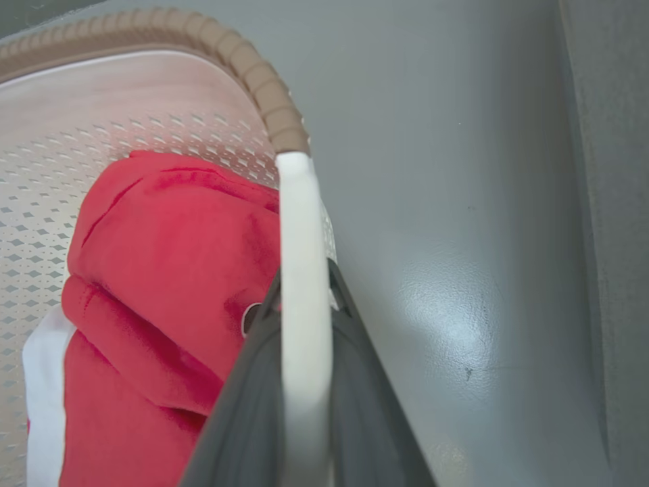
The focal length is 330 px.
### From where this photo was taken, how far away is point 241,218, in cm? Leave out the unit.
15.9

### Find the distance between the clothes seen at 166,271 and the camera. In cm, please. Leave out the unit.
15.2

### Along the viewing direction, how far away is point 164,314, in cm? Leave out the unit.
14.7

### Report the depth value at the floor seen at 436,203. In cm, please. Leave out the unit.
32.8

### i need the depth for point 385,179
In cm, please. Leave out the unit.
34.4

### how about point 524,238, is it farther than 20 cm from the camera
(yes/no)
Yes

### Looking at this photo, would you say point 520,48 is nearer to the camera than point 513,377? (yes/no)
No

